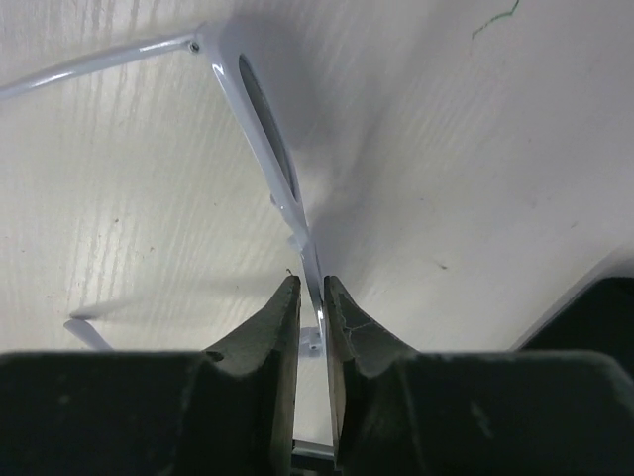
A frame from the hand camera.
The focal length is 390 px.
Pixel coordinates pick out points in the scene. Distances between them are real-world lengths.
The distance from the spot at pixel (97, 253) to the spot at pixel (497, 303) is 0.21 meters.
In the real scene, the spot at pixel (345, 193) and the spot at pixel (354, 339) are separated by 0.09 meters, point to point.
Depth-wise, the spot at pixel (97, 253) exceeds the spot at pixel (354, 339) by 0.10 meters.
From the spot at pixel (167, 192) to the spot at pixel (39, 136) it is 0.05 meters.
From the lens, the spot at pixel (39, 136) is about 0.15 meters away.
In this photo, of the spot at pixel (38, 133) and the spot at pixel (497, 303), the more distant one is the spot at pixel (497, 303).
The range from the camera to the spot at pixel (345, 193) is 0.17 meters.
